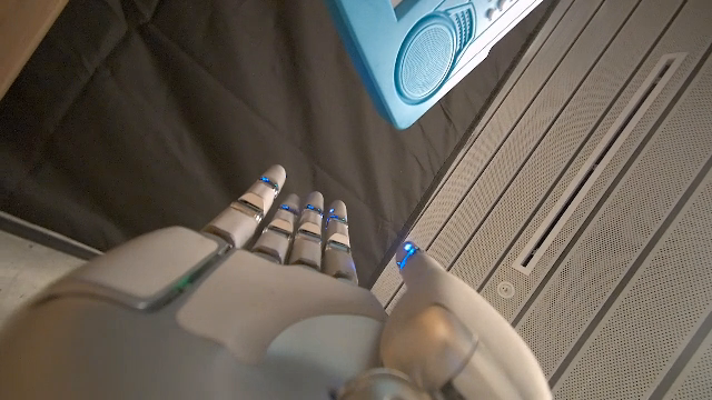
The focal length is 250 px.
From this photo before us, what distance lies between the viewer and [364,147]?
2.116 ft

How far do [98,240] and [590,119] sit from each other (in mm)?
1893

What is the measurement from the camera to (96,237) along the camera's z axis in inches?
17.28

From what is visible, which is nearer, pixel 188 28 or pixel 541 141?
pixel 188 28

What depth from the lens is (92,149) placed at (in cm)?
40.3

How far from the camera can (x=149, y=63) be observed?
0.403 meters

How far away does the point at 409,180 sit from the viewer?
759 millimetres

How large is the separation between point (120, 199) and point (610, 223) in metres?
1.595

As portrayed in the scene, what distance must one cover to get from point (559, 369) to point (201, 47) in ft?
4.693

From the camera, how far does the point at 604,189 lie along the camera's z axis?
1082 millimetres

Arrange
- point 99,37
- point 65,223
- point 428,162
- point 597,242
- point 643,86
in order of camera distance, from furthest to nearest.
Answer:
point 643,86 > point 597,242 > point 428,162 > point 65,223 > point 99,37

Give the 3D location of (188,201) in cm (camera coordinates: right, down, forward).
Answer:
(-32.2, -0.8, 48.8)

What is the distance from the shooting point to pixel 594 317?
3.067ft

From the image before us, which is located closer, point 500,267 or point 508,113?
point 500,267

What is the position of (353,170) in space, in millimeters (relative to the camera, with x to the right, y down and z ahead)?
(5, -86, 647)

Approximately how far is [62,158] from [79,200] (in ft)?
0.216

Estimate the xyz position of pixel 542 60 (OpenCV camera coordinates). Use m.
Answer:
(1.194, -0.841, 1.541)

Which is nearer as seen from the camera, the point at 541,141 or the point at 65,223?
the point at 65,223

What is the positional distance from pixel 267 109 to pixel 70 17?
0.927ft

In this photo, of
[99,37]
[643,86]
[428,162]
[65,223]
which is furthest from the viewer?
[643,86]

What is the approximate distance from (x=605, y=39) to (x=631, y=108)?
47.9 centimetres

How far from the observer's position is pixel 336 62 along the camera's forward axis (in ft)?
1.795

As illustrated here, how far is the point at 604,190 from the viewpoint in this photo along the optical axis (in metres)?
1.080
